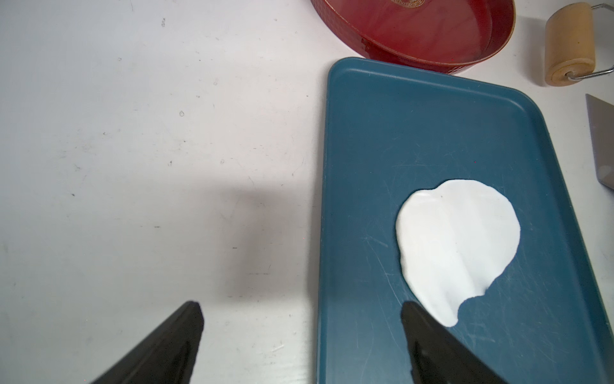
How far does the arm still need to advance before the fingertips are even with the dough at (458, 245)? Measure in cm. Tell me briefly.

9.0 centimetres along the approach axis.

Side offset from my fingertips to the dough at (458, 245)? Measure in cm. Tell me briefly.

14.2 centimetres right, roughly.

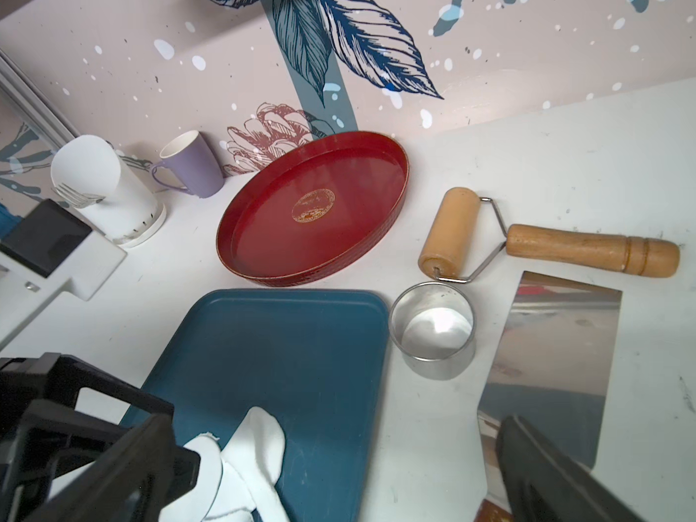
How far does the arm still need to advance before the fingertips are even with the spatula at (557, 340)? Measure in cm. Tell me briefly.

13.9 centimetres along the approach axis.

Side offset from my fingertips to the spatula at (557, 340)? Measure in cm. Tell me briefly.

17.2 centimetres right, roughly.

